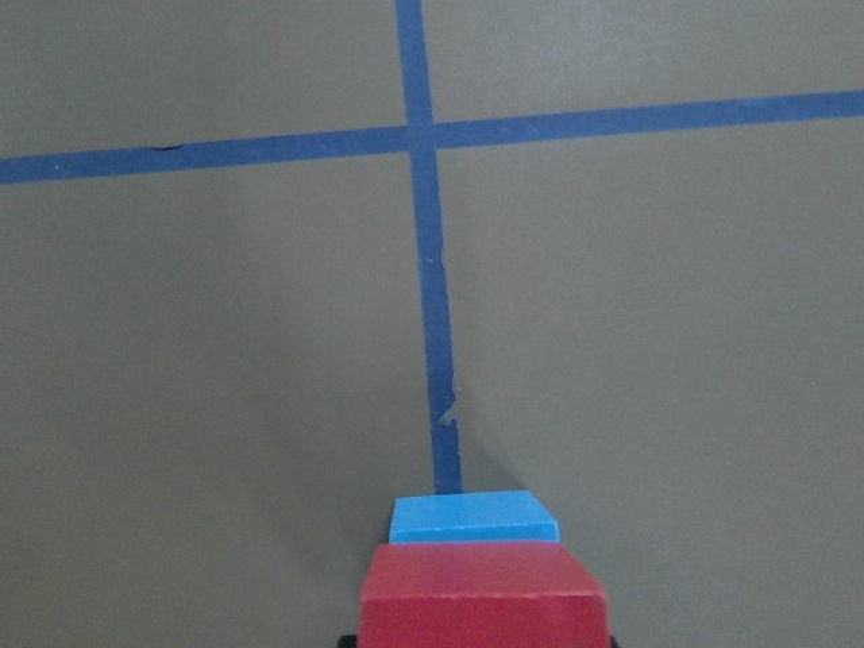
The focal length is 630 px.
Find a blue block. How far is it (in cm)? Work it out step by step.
Location: (505, 513)
Edge pixels: (393, 517), (551, 515)
Span in the image = sqrt((551 - 393)^2 + (517 - 515)^2) = 158 px
Real span: about 4.8 cm
Depth = focal length * real span / span in the image = 630 * 4.8 / 158 = 19.1 cm
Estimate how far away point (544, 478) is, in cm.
22.5
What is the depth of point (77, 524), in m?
0.224
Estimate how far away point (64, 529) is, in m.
0.224
